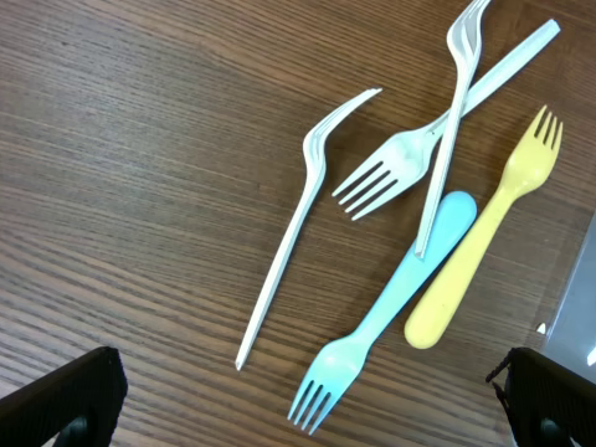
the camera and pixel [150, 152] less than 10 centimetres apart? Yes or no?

No.

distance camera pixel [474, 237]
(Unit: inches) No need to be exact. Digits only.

9

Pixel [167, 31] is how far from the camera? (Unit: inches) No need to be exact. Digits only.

9

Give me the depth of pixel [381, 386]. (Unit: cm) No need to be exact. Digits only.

23

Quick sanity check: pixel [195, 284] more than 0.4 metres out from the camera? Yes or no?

No.

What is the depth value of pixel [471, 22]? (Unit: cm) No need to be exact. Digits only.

22

